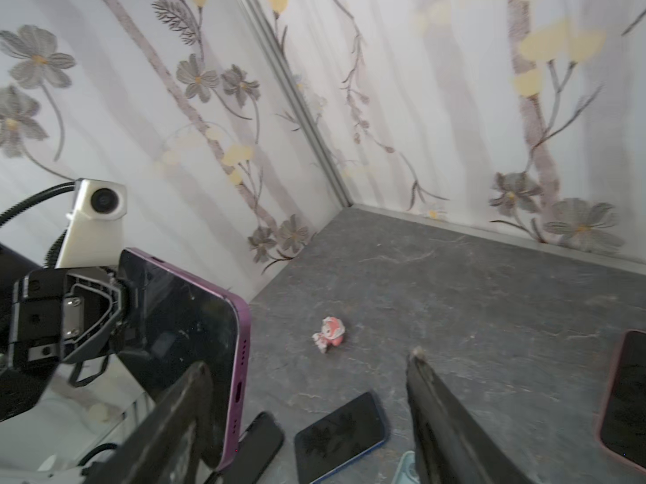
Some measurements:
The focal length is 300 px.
If you nudge a selection box from the dark phone near (341, 435) to the purple phone near (192, 334) on this image using arrow keys, do you press right or left? -> Left.
If the photo is revealed on screen with a downward wipe, which of the purple phone near (192, 334) or the dark phone near (341, 435) shows up first? -> The purple phone.
If a detector's box slid from the dark phone near (341, 435) onto the purple phone near (192, 334) by mistake, did it slide left or right? -> Left.
